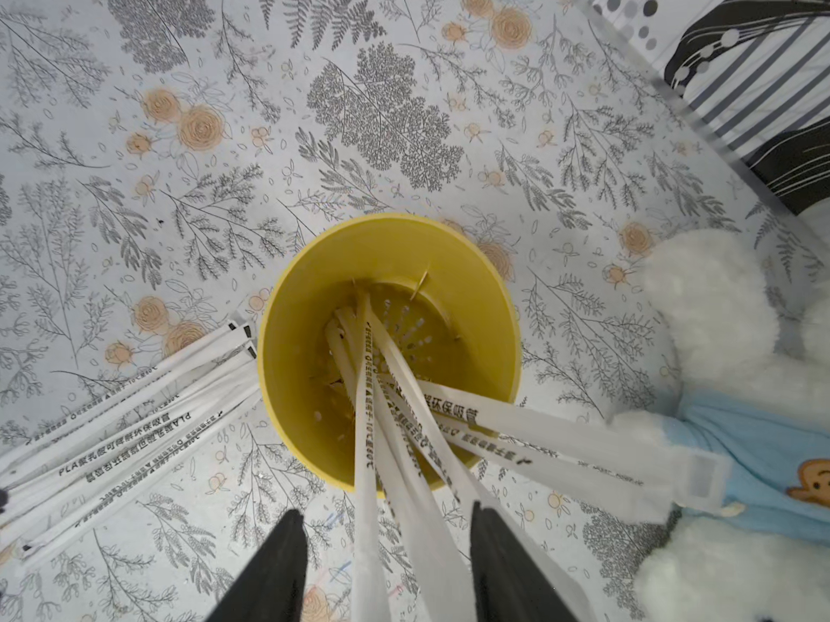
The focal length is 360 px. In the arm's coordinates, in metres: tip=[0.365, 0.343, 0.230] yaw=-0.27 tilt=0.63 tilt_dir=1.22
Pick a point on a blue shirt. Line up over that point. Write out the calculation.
Blue shirt: at (766, 454)
Going straight down, the gripper lands at: (383, 476)
Error right in the picture ≈ 0.261 m
Error up in the picture ≈ -0.005 m (as if seen from straight overhead; perspective puts the point's pixel above the landing spot)
Picture right, in the arm's axes = (cos(yaw), sin(yaw)) = (cos(-0.27), sin(-0.27)) = (0.964, -0.267)
Picture up, in the arm's axes = (-sin(yaw), cos(yaw)) = (0.267, 0.964)
Move = error right * picture right + error up * picture up = 0.261 * (0.964, -0.267) + (-0.005) * (0.267, 0.964) = (0.250, -0.075) m
New position = tip + move = (0.365, 0.343) + (0.250, -0.075) = (0.615, 0.268) m
Distance to move = sqrt(0.250^2 + (-0.075)^2) = 0.261 m
Lined up before the move (within 0.02 m)? 0.261 >= 0.02, so no
